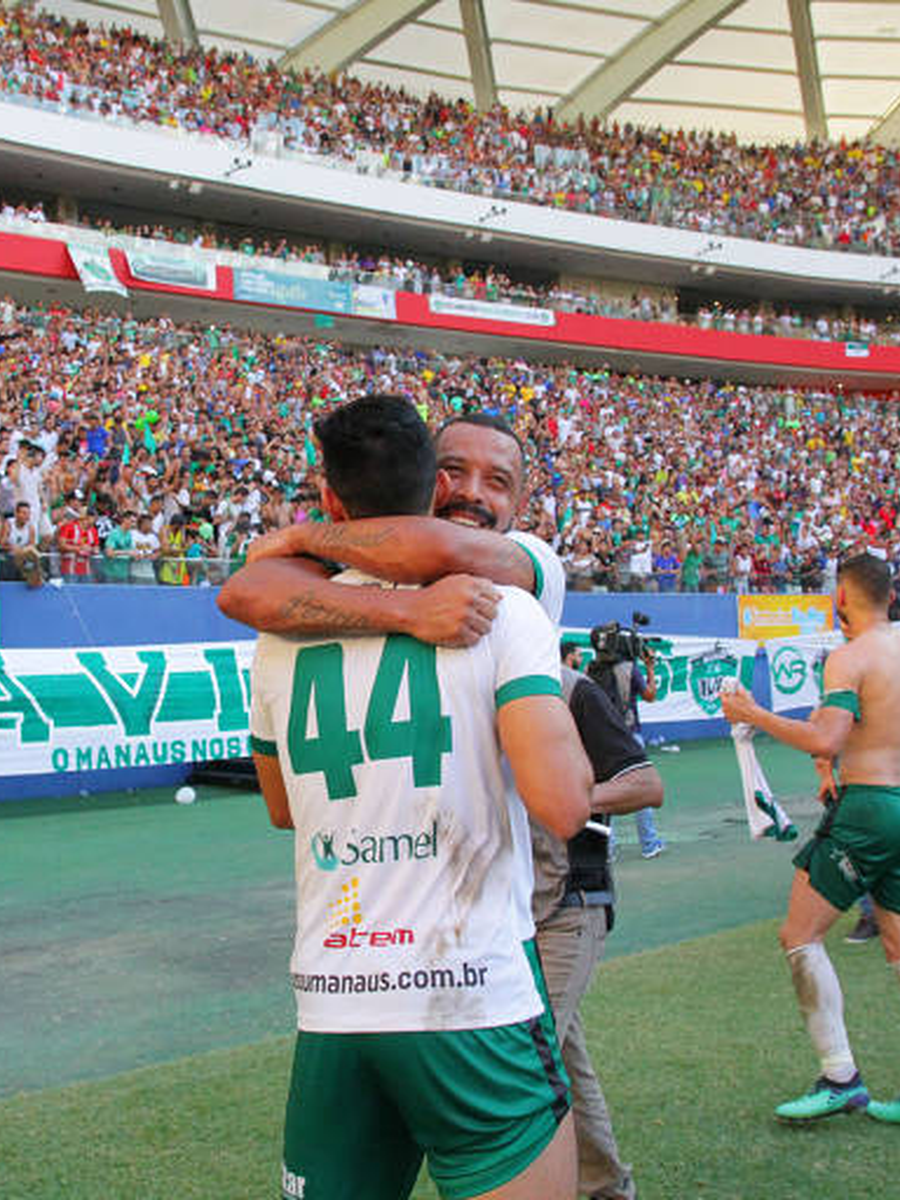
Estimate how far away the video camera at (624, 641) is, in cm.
550.4
